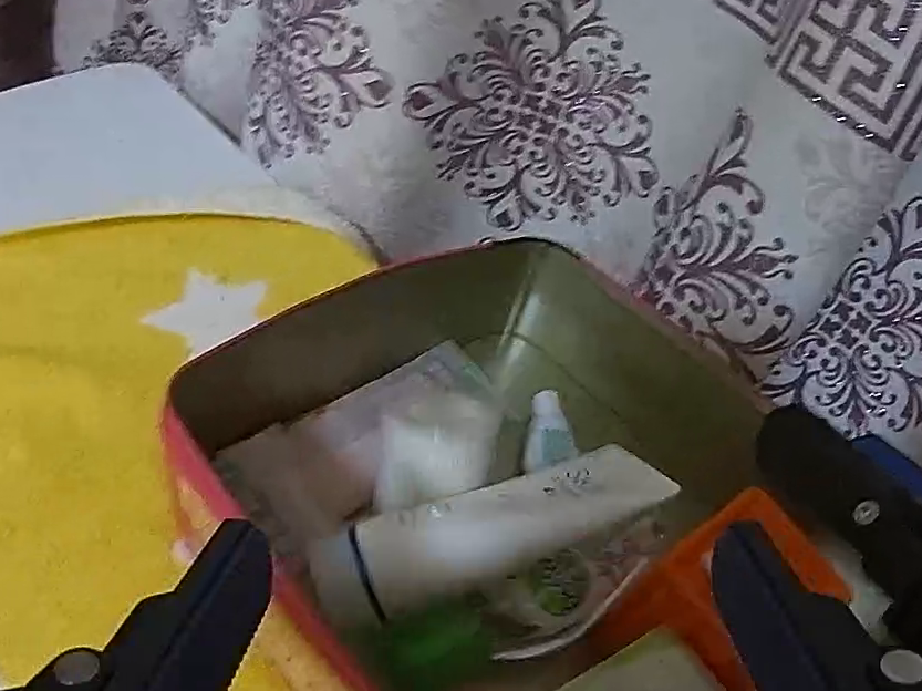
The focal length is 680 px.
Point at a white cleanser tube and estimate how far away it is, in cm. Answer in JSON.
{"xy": [384, 567], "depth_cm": 16.9}
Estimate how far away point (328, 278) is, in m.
0.308
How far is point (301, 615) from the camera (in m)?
0.140
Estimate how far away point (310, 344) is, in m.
0.220
